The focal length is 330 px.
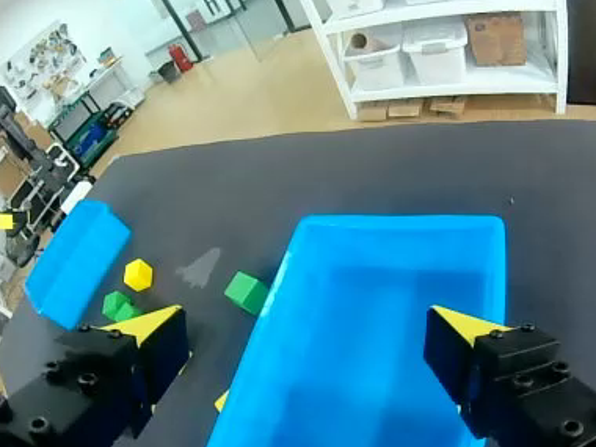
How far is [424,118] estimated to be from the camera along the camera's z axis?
1.478 m

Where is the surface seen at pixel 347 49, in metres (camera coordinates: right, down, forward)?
(0.228, -0.827, 1.413)

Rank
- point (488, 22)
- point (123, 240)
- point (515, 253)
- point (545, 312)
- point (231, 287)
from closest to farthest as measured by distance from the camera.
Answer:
point (545, 312) < point (515, 253) < point (231, 287) < point (123, 240) < point (488, 22)

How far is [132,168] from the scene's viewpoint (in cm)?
75.9

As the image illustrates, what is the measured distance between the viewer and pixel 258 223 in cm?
43.0

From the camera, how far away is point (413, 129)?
40.8 centimetres

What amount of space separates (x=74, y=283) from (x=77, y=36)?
5.164 meters

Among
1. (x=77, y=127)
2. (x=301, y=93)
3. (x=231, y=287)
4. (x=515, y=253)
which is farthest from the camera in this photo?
(x=77, y=127)

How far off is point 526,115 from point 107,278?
5.347 ft

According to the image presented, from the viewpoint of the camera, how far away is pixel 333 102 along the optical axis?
1913mm

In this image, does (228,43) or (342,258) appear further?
(228,43)

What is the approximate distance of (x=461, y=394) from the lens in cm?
7.9

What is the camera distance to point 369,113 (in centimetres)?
164.8

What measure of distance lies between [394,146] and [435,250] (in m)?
0.196

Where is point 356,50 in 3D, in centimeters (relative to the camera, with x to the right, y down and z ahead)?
(27.0, -81.1, 139.4)

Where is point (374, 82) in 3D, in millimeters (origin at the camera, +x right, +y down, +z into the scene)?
(368, -689, 1490)

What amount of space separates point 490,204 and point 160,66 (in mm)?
4752

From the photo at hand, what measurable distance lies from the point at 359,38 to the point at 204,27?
3.030 m

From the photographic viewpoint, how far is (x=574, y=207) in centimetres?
24.0

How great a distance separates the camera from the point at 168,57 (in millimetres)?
4169

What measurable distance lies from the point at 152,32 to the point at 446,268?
5.063 m

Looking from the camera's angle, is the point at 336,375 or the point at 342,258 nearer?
the point at 336,375
